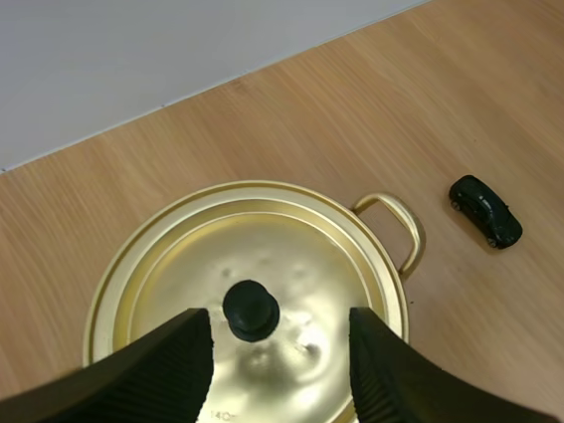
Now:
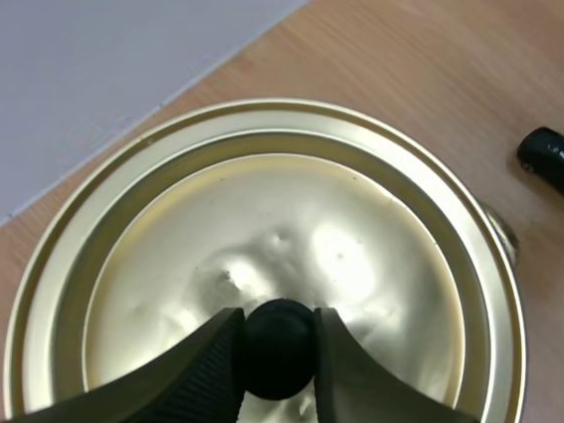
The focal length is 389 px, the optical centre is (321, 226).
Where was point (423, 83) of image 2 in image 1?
[383, 129]
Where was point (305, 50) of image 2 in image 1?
[293, 87]
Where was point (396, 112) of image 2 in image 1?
[358, 147]
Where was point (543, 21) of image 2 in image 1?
[483, 102]
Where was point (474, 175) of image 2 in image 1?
[413, 205]
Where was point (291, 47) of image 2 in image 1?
[282, 83]
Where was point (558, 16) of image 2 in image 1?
[494, 100]
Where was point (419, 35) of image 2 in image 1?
[386, 93]
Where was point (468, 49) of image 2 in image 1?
[422, 110]
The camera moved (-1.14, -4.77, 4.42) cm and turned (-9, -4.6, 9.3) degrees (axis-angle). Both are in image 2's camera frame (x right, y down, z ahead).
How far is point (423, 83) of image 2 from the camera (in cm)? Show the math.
Same point in image 1: (383, 129)
Lens distortion: small
Corrected for the turn = (383, 129) rotated by (9, 4.6, -9.3) degrees = (397, 47)
Parallax in y = 47 - 83 = -36 px
Pixels from centre = 47 - 226 = -179 px
Depth = (focal length * move down - pixels from centre * move ahead) / parallax = (389 * (-4.77) - (-179) * 4.42) / (-36) = (-1855.53 - (-791.18)) / (-36) = -1064.35 / (-36) = 29.6 cm
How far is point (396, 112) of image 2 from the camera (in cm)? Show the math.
Same point in image 1: (358, 147)
Lens distortion: small
Corrected for the turn = (358, 147) rotated by (9, 4.6, -9.3) degrees = (373, 72)
Parallax in y = 72 - 112 = -40 px
Pixels from centre = 72 - 226 = -154 px
Depth = (focal length * move down - pixels from centre * move ahead) / parallax = (389 * (-4.77) - (-154) * 4.42) / (-40) = (-1855.53 - (-680.68)) / (-40) = -1174.85 / (-40) = 29.4 cm
